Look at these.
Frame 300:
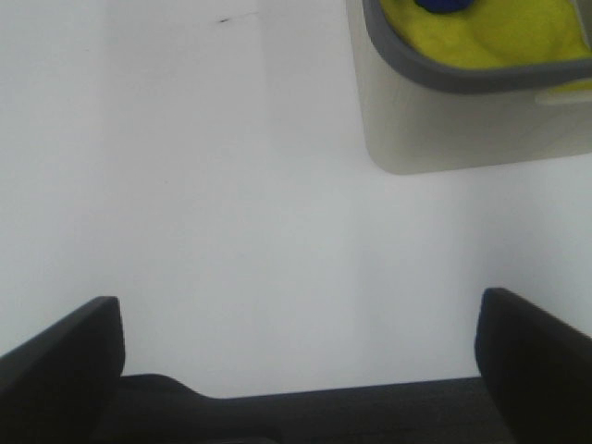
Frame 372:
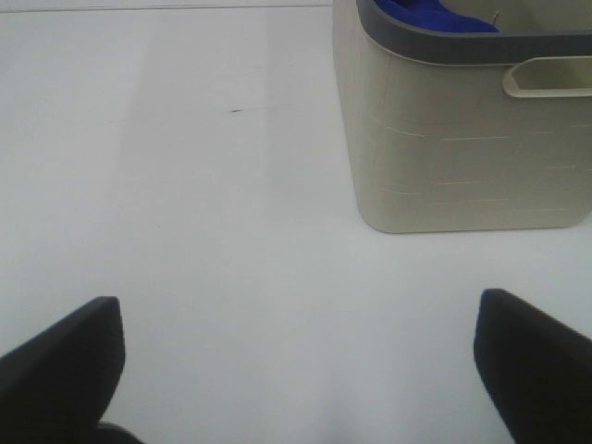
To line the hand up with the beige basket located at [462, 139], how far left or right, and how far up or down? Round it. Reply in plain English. The end effector points straight at the beige basket located at [462, 139] after shifting 5 inches right and 0 inches up.
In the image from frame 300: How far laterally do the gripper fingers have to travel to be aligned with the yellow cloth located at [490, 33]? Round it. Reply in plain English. Centering the tool tip on the yellow cloth located at [490, 33] calls for a sideways translation of 6 inches right.
